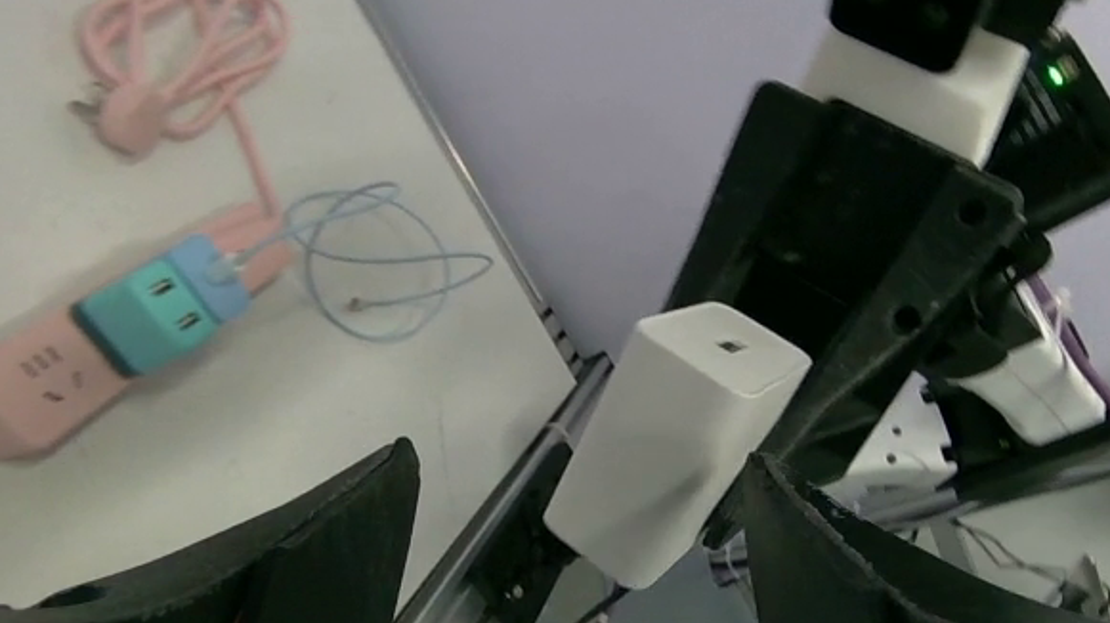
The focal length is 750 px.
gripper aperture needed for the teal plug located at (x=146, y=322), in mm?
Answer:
52 mm or so.
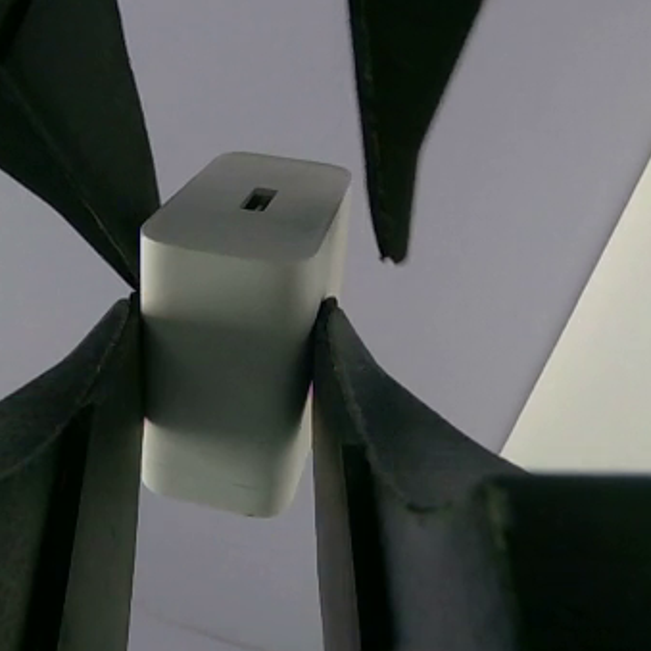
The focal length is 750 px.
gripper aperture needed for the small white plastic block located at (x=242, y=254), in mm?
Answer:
30 mm or so.
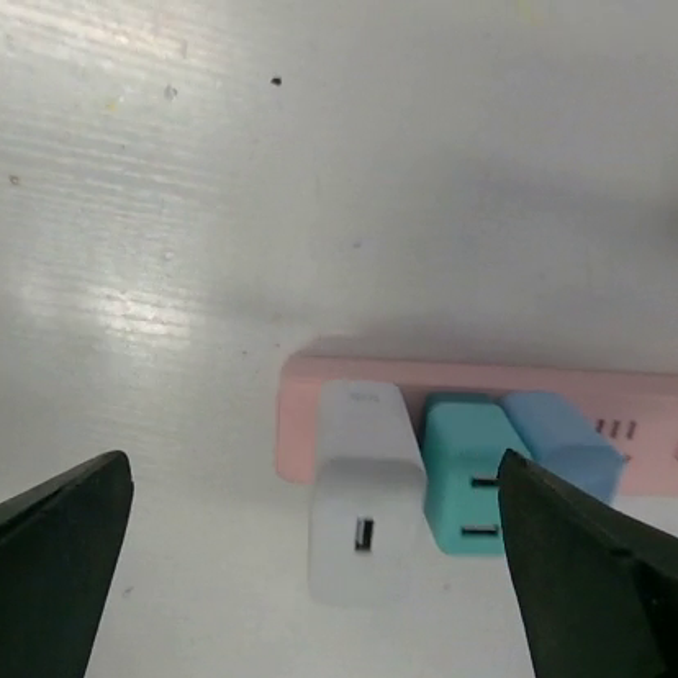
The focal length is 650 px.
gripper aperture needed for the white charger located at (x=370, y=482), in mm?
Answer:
31 mm or so.
